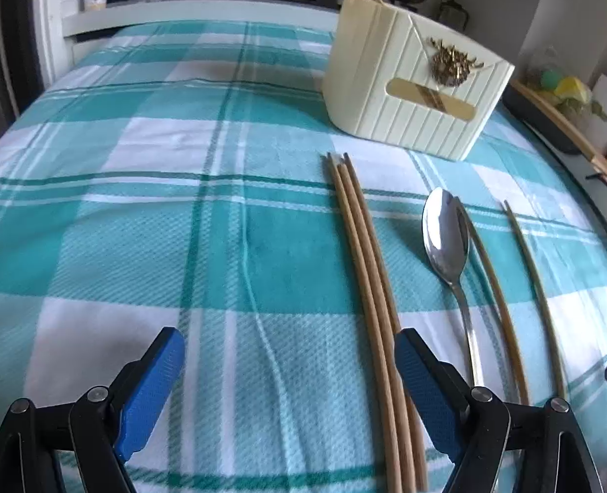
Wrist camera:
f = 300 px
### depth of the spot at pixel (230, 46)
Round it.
The spot at pixel (230, 46) sits about 39 centimeters away.

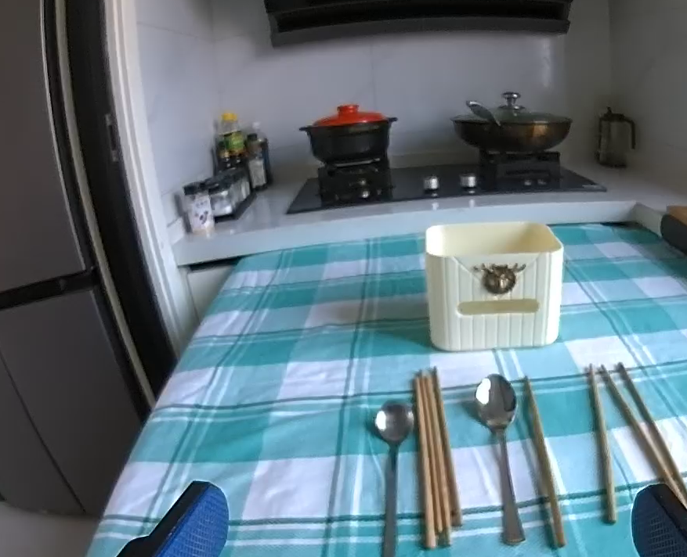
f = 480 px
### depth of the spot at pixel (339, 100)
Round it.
The spot at pixel (339, 100) sits about 145 centimeters away.

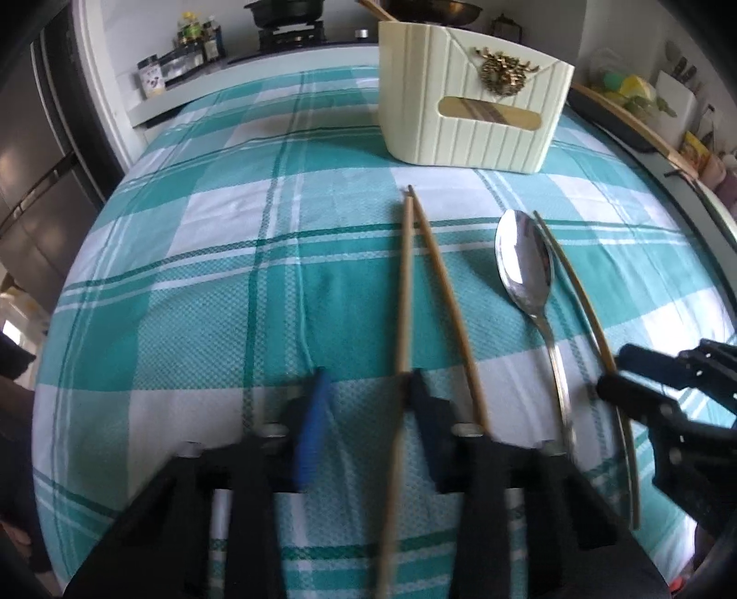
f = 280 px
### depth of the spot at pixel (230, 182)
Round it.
The spot at pixel (230, 182) sits about 21 centimeters away.

